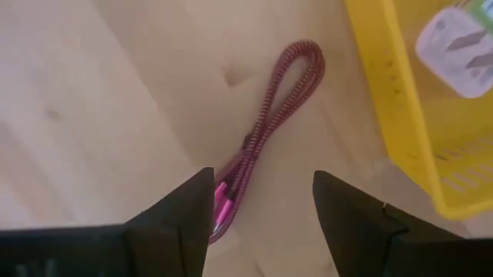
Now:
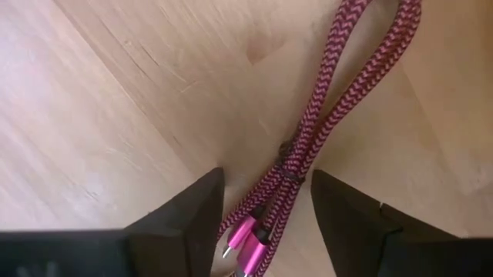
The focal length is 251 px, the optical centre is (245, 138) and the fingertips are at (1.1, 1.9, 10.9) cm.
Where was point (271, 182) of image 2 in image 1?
[237, 160]
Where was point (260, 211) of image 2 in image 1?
[229, 179]
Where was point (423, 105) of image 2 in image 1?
[332, 121]
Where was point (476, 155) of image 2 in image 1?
[369, 154]
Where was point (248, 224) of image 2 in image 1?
[221, 187]
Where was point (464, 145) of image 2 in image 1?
[361, 148]
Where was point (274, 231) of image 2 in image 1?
[238, 193]
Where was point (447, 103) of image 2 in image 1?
[346, 121]
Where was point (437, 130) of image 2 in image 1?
[343, 137]
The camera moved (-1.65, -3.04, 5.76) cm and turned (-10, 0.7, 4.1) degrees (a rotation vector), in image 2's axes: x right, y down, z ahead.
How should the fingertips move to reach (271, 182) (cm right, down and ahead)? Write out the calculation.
Match in image 1: (237, 160)
Lens distortion: small
With the camera's turn undone = (237, 160) rotated by (10, -0.7, -4.1) degrees = (234, 117)
Parallax in y = 117 − 182 = -65 px
Pixels from centre = 117 − 138 = -21 px
Depth = (focal length × move down − pixels from centre × move ahead) ÷ parallax = (251 × (-3.04) − (-21) × 5.76) ÷ (-65) = (-763.04 − (-120.96)) ÷ (-65) = -642.08 ÷ (-65) = 9.9 cm
Right of the camera = (x − centre x) × depth ÷ focal length = (271 − 245) × 9.9 ÷ 251 = 1.0 cm
Down from the camera = (y − centre y) × depth ÷ focal length = (182 − 138) × 9.9 ÷ 251 = 1.7 cm
Offset = (right, down, depth) − fingertips = (1.0, 1.7, 9.9) − (1.1, 1.9, 10.9) = (-0.1, -0.2, -1.0) cm
If I closed now, would that point be between the fingertips? yes
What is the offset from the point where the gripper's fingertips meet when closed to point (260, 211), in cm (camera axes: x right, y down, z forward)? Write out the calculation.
Match in image 1: (229, 179)
Lens distortion: small
With the camera's turn undone = (229, 179) rotated by (10, -0.7, -4.1) degrees = (228, 136)
Parallax in y = 136 − 211 = -75 px
Pixels from centre = 136 − 138 = -2 px
Depth = (focal length × move down − pixels from centre × move ahead) ÷ parallax = (251 × (-3.04) − (-2) × 5.76) ÷ (-75) = (-763.04 − (-11.52)) ÷ (-75) = -751.52 ÷ (-75) = 10.0 cm
Right of the camera = (x − centre x) × depth ÷ focal length = (260 − 245) × 10.0 ÷ 251 = 0.6 cm
Down from the camera = (y − centre y) × depth ÷ focal length = (211 − 138) × 10.0 ÷ 251 = 2.9 cm
Offset = (right, down, depth) − fingertips = (0.6, 2.9, 10.0) − (1.1, 1.9, 10.9) = (-0.5, 1.0, -0.9) cm
If I closed now, would that point be between the fingertips? yes
